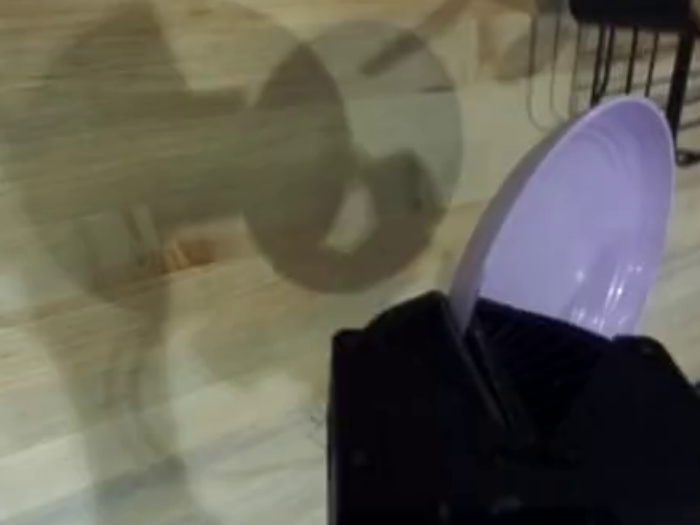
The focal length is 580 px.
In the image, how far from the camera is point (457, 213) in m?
0.47

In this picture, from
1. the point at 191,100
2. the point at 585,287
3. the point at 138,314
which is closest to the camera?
the point at 585,287

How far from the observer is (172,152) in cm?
32.7

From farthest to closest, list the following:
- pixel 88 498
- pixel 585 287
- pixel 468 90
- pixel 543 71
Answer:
pixel 543 71 → pixel 468 90 → pixel 88 498 → pixel 585 287

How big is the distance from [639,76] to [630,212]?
0.34 meters

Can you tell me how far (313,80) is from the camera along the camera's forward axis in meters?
0.36

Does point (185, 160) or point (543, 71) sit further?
point (543, 71)

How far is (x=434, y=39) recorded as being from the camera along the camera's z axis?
39.7 cm

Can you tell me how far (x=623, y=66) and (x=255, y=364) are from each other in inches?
15.64

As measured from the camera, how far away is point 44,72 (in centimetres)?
27.9

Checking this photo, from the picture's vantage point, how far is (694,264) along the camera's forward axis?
71.8 centimetres

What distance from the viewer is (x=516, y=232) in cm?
22.3

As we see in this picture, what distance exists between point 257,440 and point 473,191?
25.7cm

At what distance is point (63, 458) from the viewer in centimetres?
35.8

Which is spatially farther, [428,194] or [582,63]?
[582,63]

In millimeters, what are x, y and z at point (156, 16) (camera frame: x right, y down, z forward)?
(-101, -128, 298)

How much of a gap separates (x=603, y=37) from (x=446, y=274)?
0.23m

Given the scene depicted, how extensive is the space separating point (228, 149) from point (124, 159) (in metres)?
0.06

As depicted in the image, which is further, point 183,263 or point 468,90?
point 468,90

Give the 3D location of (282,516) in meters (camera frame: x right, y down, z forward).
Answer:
(-0.057, 0.212, 0.486)

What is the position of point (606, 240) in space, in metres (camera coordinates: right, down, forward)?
(0.110, -0.009, 0.257)

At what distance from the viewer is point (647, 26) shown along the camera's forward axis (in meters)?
0.36

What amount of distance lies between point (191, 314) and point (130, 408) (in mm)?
73
